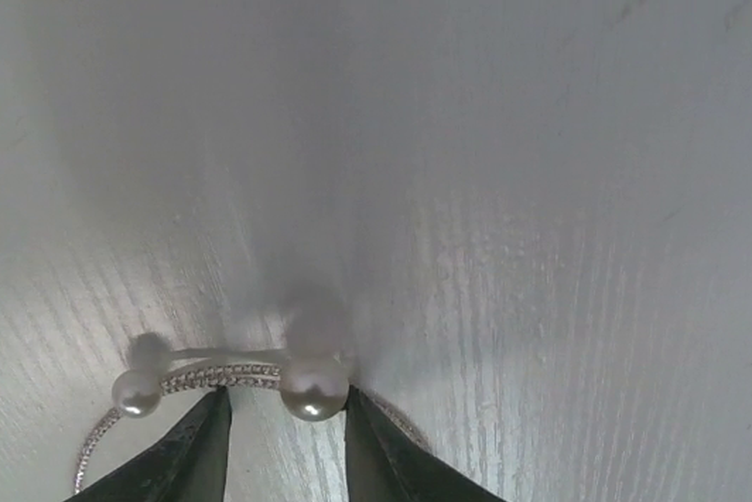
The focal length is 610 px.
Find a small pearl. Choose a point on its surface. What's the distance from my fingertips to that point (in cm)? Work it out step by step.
Where the fingertips would meet: pixel (285, 402), depth: about 14.9 cm
Small pearl: pixel (314, 381), depth: about 14.5 cm
Ahead = object depth - fingertip depth = 14.5 - 14.9 = -0.4 cm
Right of the fingertips: about 0.7 cm
Down from the fingertips: about -0.5 cm
Distance = sqrt(ahead^2 + right^2 + down^2) = sqrt((-0.4)^2 + 0.7^2 + (-0.5)^2) = 0.9 cm
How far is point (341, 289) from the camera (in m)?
0.132
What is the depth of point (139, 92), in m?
0.110
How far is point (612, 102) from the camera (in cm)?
10.8
